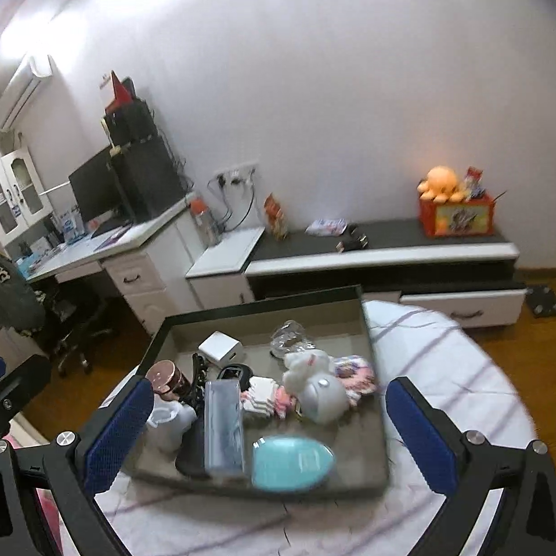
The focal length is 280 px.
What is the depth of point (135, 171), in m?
1.05
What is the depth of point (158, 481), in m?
0.21
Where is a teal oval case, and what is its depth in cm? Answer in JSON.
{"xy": [286, 462], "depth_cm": 20.4}
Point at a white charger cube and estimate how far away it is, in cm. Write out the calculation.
Location: (221, 349)
Edges: (209, 360), (232, 337)
Size in the image = sqrt((232 - 209)**2 + (360 - 337)**2) = 33 px
Real size ~ 4.2 cm
Distance = focal length * real size / size in the image = 280 * 4.2 / 33 = 35.6 cm
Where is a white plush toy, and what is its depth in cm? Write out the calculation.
Location: (301, 365)
Edges: (282, 380), (325, 353)
Size in the image = sqrt((325 - 282)**2 + (380 - 353)**2) = 51 px
Real size ~ 4.7 cm
Distance = focal length * real size / size in the image = 280 * 4.7 / 51 = 25.8 cm
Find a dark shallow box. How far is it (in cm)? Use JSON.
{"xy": [331, 316], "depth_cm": 34.2}
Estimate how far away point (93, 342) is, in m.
1.89
